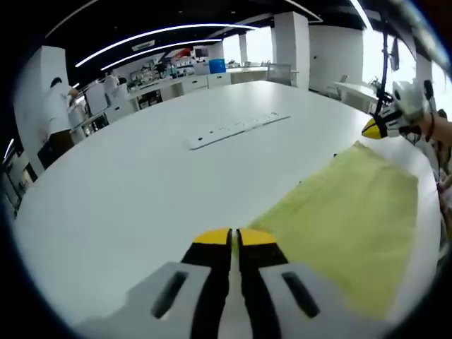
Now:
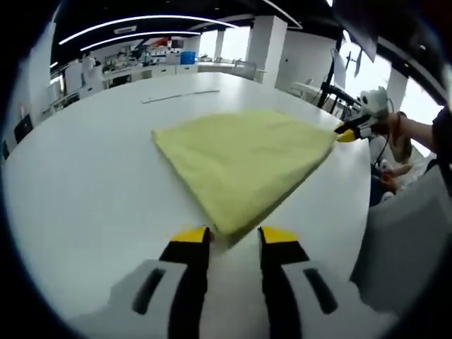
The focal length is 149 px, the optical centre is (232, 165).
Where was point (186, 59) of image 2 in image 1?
[216, 67]
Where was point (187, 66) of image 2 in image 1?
[219, 75]
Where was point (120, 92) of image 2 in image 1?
[150, 121]
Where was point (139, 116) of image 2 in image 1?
[195, 189]
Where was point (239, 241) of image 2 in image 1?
out of view
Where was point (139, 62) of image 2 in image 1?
[166, 75]
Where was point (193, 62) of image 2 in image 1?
[224, 70]
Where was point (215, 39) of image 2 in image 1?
[237, 44]
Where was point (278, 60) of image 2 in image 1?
[307, 58]
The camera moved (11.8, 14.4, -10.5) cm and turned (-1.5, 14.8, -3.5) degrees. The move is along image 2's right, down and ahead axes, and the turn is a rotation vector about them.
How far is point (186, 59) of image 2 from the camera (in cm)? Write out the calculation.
Same point in image 1: (216, 67)
Lens distortion: too large to triangulate
Estimated depth ~ 206.7 cm
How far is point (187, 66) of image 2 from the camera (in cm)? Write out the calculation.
Same point in image 1: (219, 75)
Lens distortion: too large to triangulate
Estimated depth ~ 202.1 cm
